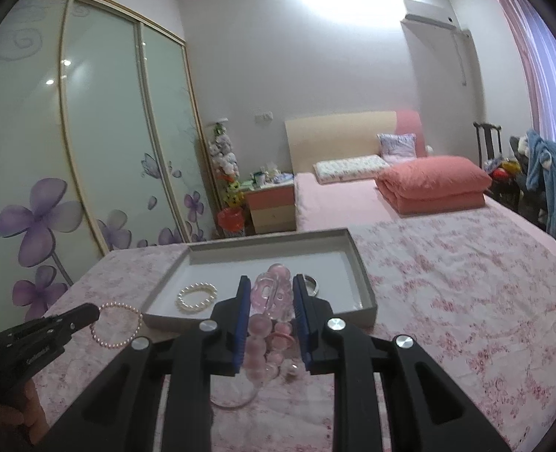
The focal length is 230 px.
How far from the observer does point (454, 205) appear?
1034mm

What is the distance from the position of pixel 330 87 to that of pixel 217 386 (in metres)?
2.424

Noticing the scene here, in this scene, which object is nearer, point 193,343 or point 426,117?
point 193,343

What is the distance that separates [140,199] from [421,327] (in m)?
1.520

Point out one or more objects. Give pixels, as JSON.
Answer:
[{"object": "pink bead bracelet", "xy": [271, 300]}]

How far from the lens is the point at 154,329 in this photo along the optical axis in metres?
0.282

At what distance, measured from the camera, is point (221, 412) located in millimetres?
164

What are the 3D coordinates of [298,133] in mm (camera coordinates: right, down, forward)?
(204, -918, 2108)

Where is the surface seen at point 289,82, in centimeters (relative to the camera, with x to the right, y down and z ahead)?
(12.4, -144.5, 195.0)

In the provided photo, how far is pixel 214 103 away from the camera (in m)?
2.076

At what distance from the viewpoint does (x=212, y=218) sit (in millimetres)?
2332

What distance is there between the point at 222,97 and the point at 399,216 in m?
2.011

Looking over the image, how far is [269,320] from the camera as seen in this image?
4.58 inches

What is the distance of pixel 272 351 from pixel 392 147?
2.322 meters

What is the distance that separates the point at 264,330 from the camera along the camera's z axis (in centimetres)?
11.2

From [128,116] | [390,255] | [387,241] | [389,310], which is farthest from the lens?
[128,116]

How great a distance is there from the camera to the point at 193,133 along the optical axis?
6.750 feet

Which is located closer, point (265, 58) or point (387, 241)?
point (387, 241)
